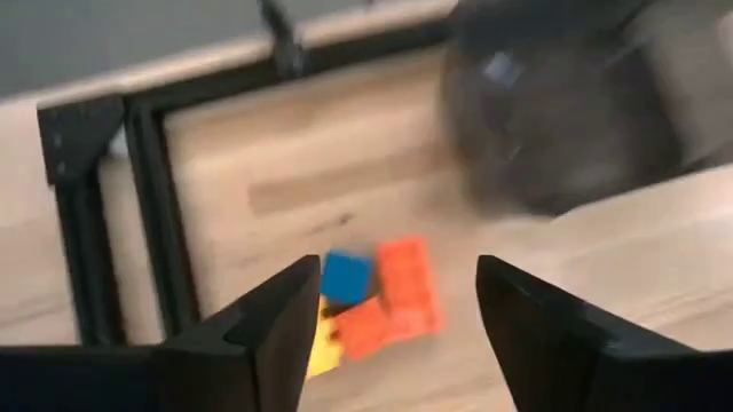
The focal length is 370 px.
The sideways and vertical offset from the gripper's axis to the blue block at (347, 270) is 0.024 m to the left and 0.061 m down.
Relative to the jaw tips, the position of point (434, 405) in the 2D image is lower.
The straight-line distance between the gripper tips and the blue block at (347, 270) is 0.129 m.
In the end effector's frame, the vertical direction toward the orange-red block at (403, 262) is down.
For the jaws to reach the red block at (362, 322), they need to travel 0.014 m to the left, 0.091 m down and 0.098 m forward.
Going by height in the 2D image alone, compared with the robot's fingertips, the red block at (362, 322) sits lower.
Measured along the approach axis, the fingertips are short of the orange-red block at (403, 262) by 0.118 m.
